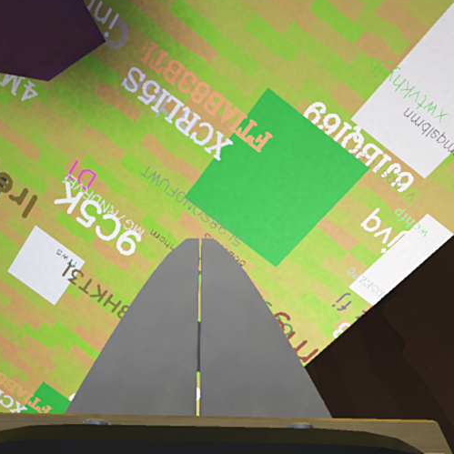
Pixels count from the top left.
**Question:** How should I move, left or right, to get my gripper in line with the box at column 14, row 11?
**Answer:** left

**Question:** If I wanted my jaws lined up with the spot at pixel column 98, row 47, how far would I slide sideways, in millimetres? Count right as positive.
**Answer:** -60

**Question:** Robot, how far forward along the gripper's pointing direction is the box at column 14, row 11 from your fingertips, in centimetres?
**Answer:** 5.6

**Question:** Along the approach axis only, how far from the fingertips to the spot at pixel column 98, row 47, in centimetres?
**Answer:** 11.8

